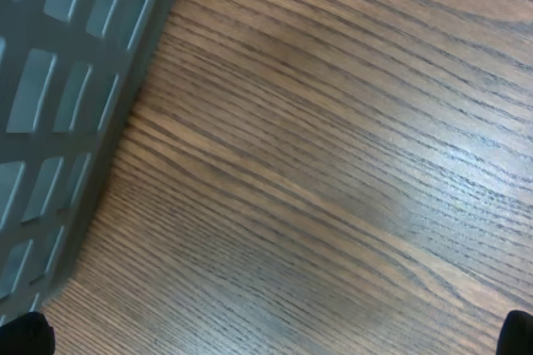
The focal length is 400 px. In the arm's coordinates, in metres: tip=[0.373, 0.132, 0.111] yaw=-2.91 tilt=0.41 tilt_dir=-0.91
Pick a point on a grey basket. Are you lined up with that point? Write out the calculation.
Grey basket: at (10, 52)
Spot straight below the gripper: (301, 241)
Error right in the image ≈ -0.071 m
Error up in the image ≈ 0.070 m
Image right, in the arm's axes = (cos(yaw), sin(yaw)) = (cos(-2.91), sin(-2.91)) = (-0.973, -0.230)
Image up, in the arm's axes = (-sin(yaw), cos(yaw)) = (0.230, -0.973)
Move = error right · image right + error up · image up = -0.071 · (-0.973, -0.230) + 0.070 · (0.230, -0.973) = (0.085, -0.052) m
Target = tip + move = (0.373, 0.132) + (0.085, -0.052) = (0.458, 0.080) m
Distance to move = √(0.085² + (-0.052)²) = 0.100 m
Lined up (within 0.02 m)? 0.100 ≥ 0.02, so no
